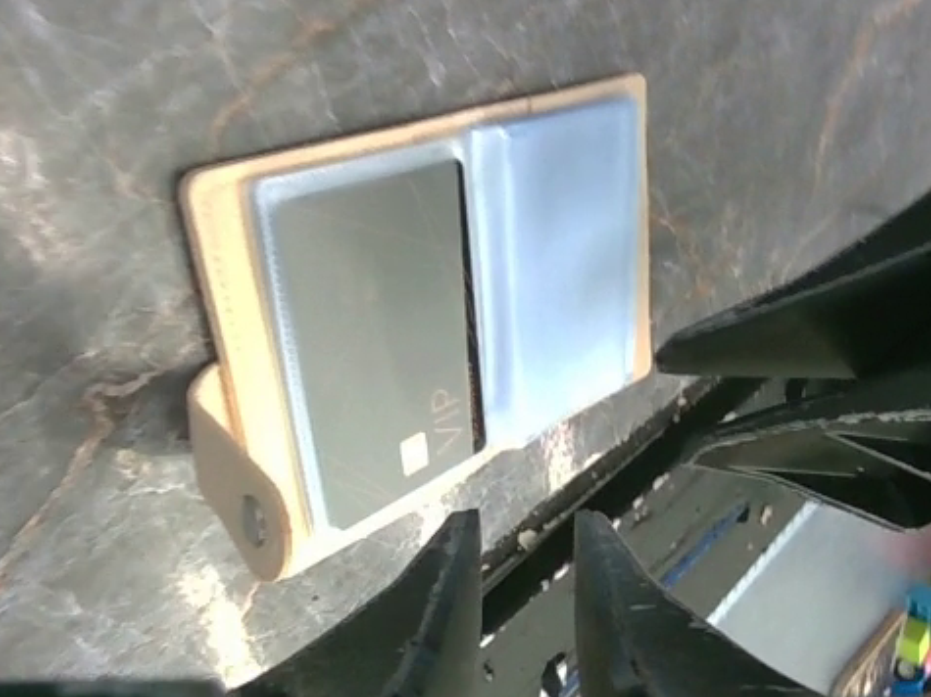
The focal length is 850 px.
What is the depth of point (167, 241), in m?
0.171
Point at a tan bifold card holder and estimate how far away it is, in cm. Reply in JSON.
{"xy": [422, 253], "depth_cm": 21.1}
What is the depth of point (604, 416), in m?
0.314
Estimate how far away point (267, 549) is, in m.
0.157
